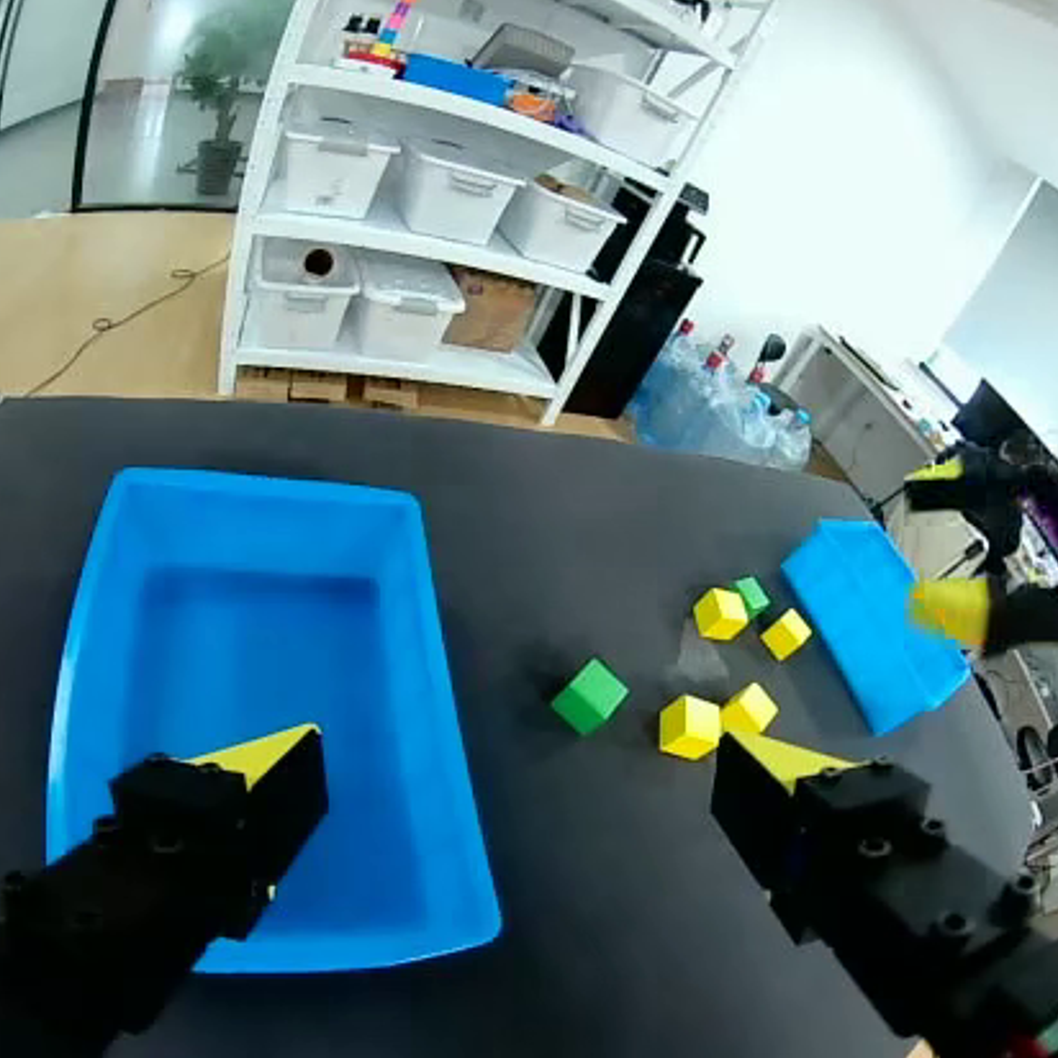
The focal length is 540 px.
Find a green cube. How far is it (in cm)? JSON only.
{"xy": [591, 694], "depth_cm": 30.5}
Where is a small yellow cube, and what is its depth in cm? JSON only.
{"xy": [787, 635], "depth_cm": 42.8}
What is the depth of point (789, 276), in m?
2.087
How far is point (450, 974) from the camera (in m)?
0.194
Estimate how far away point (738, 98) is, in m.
1.433
